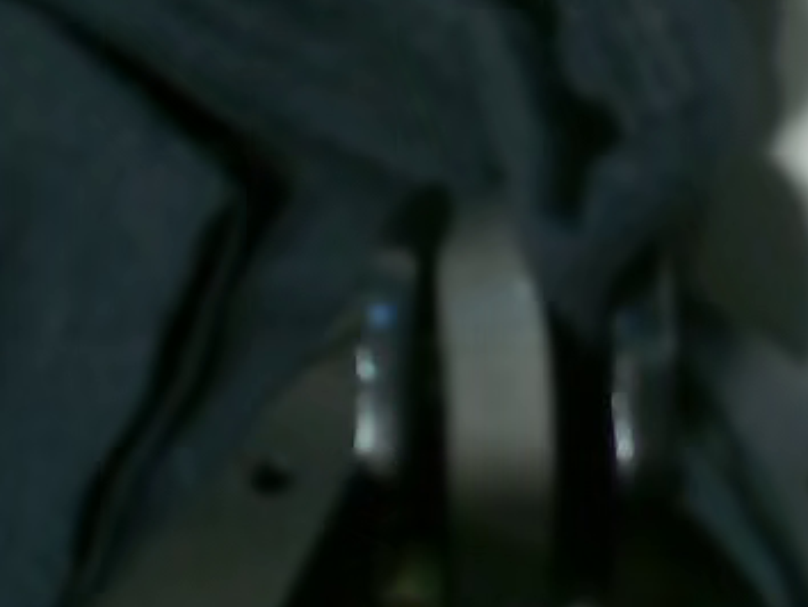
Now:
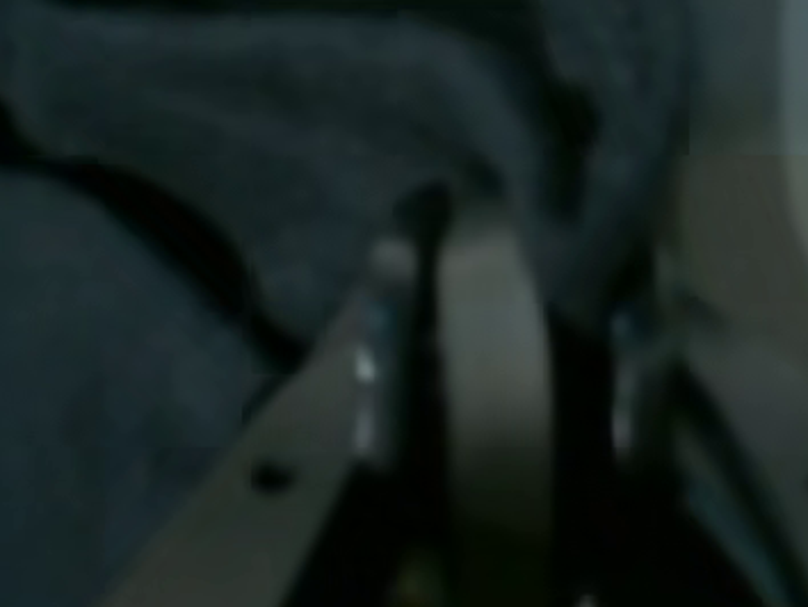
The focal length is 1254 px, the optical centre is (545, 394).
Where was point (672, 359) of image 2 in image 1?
on the gripper
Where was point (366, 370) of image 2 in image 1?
on the gripper
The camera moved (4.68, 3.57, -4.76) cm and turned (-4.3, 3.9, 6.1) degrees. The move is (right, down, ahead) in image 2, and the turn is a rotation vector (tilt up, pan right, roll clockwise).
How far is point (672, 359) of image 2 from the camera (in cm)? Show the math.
In image 1: it moves with the camera, so can't triangulate
Estimated depth ≈ 9.6 cm
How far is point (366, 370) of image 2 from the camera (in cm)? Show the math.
In image 1: it moves with the camera, so can't triangulate
Estimated depth ≈ 9.5 cm
